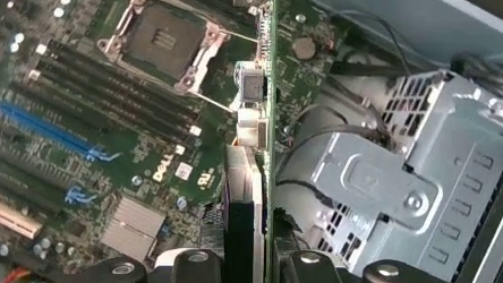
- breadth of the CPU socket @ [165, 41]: 8.7 centimeters
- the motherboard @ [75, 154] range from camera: 39.2 centimeters
